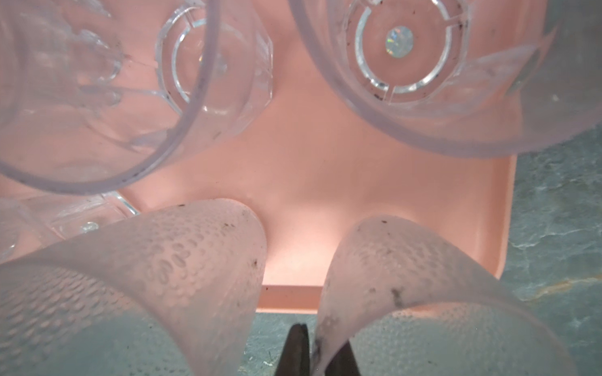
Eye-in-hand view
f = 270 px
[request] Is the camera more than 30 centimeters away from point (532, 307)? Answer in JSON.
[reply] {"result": false}
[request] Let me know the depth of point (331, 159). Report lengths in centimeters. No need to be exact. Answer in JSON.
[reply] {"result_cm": 15}
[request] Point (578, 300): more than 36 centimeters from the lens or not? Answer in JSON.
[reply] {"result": false}
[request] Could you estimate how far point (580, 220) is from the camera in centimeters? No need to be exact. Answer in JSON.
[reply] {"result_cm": 14}
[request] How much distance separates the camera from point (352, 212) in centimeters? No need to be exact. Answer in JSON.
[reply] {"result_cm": 15}
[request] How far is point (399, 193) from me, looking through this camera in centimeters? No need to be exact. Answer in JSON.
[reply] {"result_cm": 15}
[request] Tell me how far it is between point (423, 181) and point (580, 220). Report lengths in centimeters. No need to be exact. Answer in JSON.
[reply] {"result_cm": 9}
